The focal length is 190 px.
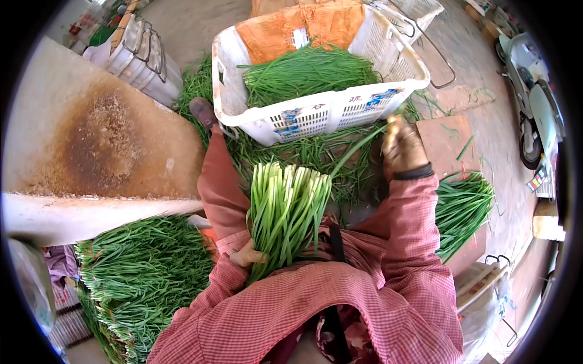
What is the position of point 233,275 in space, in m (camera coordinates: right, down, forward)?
(-0.106, 0.183, 0.331)

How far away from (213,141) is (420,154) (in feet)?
2.242

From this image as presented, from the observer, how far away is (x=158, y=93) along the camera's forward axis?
69.9cm

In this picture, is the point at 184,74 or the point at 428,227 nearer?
the point at 428,227

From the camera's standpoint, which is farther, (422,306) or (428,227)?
(428,227)

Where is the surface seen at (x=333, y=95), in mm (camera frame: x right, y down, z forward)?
(125, -234, 439)

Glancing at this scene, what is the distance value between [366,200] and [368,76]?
0.559 m

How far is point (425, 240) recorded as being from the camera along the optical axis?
24.4 cm

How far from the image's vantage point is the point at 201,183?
475 millimetres

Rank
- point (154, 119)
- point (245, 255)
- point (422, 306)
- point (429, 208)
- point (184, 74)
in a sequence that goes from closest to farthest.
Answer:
point (422, 306)
point (429, 208)
point (245, 255)
point (154, 119)
point (184, 74)

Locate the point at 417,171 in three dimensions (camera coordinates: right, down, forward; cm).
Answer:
(20.6, -2.0, 23.8)

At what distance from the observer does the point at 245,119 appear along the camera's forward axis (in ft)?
1.480

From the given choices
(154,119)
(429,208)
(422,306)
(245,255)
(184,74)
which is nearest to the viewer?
(422,306)

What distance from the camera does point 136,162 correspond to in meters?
0.355

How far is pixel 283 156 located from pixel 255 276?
1.849 feet

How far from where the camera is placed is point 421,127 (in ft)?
1.526

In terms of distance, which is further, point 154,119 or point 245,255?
point 154,119

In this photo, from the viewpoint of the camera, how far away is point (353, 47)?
2.315 ft

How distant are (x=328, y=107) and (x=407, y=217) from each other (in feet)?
1.253

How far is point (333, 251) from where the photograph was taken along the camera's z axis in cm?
37.6

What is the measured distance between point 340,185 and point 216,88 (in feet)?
2.018

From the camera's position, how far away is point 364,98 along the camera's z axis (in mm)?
476

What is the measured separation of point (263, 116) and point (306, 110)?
0.127 m
